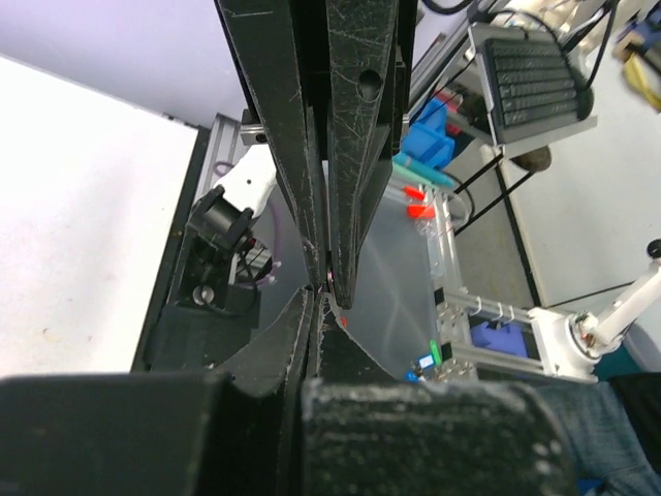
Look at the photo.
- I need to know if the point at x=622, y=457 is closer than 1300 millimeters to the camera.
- Yes
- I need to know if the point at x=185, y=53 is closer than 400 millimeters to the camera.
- No
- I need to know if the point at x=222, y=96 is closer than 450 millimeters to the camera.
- No
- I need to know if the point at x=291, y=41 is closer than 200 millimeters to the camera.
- Yes
